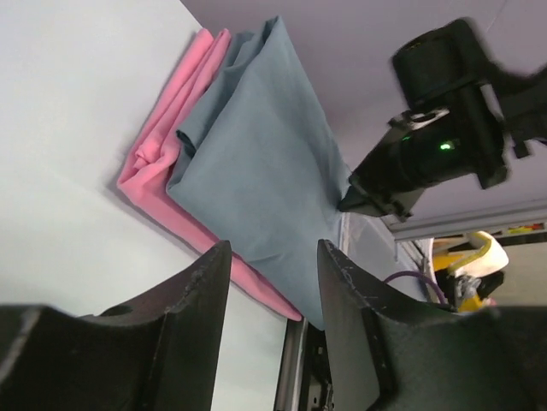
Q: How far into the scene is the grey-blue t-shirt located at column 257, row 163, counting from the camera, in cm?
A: 28.9
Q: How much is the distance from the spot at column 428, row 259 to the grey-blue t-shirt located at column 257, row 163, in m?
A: 0.779
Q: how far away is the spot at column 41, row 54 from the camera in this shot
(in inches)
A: 8.4
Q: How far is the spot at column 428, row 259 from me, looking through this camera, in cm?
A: 91.2
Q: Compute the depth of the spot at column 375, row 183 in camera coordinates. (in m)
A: 0.355
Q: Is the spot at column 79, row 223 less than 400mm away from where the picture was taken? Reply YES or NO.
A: YES.
